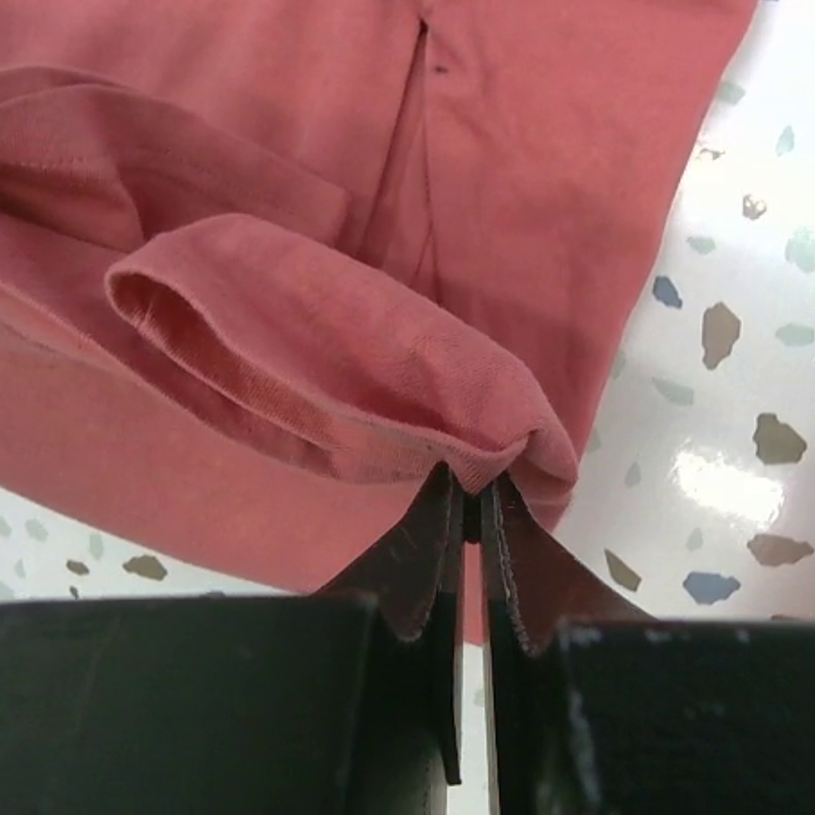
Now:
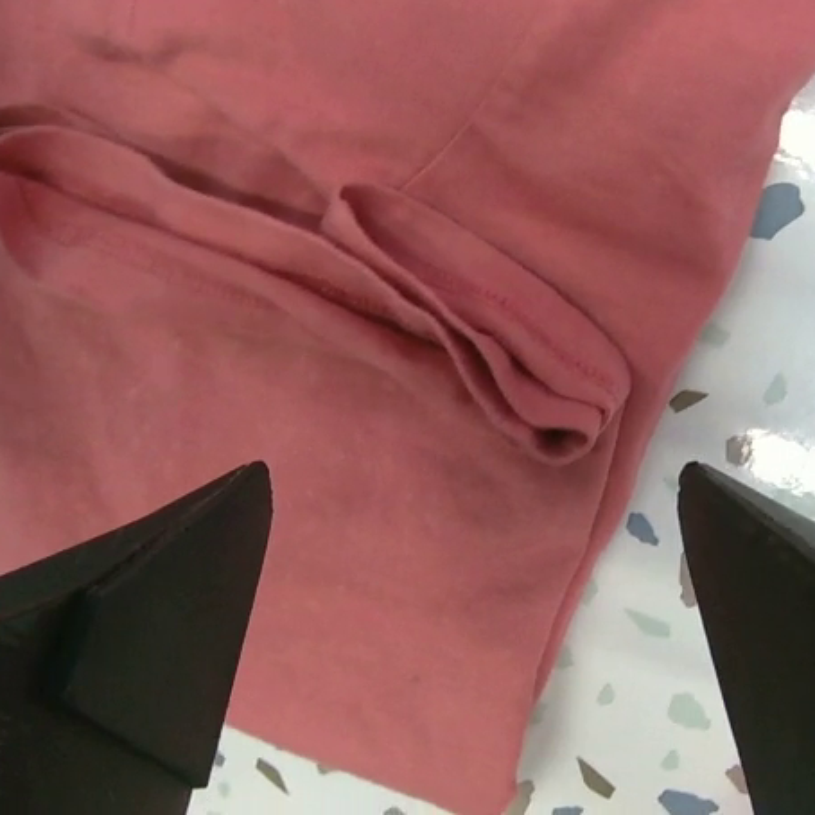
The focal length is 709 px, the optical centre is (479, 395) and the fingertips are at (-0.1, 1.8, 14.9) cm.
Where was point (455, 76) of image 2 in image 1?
out of view
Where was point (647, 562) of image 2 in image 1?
[671, 327]
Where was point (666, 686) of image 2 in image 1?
[690, 458]
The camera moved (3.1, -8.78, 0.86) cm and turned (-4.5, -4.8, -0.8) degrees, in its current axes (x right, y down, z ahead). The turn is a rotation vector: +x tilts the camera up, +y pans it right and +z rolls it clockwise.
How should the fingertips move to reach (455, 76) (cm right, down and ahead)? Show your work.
Match in image 1: out of view, so can't triangulate
Depth ≈ 17.9 cm
Right of the camera = (x − centre x) × depth ÷ focal length = (455 − 479) × 17.9 ÷ 709 = -0.6 cm
Down from the camera = (y − centre y) × depth ÷ focal length = (76 − 395) × 17.9 ÷ 709 = -8.1 cm
Offset = (right, down, depth) − fingertips = (-0.6, -8.1, 17.9) − (-0.1, 1.8, 14.9) = (-0.5, -9.9, 3.0) cm
Would closing now pinch that exact spot? no
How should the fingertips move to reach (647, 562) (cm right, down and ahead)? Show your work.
Match in image 1: (671, 327)
Lens distortion: small
Without the rotation = (671, 327) rotated by (4.5, 4.8, 0.8) degrees = (740, 271)
Shift in y = 271 − 562 = -291 px
Pixels from centre = 271 − 395 = -124 px
Depth = (focal length × move down − pixels from centre × move ahead) ÷ shift = (709 × (-8.78) − (-124) × 0.86) ÷ (-291) = (-6225.02 − (-106.64)) ÷ (-291) = -6118.38 ÷ (-291) = 21.0 cm
Right of the camera = (x − centre x) × depth ÷ focal length = (647 − 479) × 21.0 ÷ 709 = 5.0 cm
Down from the camera = (y − centre y) × depth ÷ focal length = (562 − 395) × 21.0 ÷ 709 = 4.9 cm
Offset = (right, down, depth) − fingertips = (5.0, 4.9, 21.0) − (-0.1, 1.8, 14.9) = (5.1, 3.1, 6.1) cm
Would closing now pinch that exact spot? no
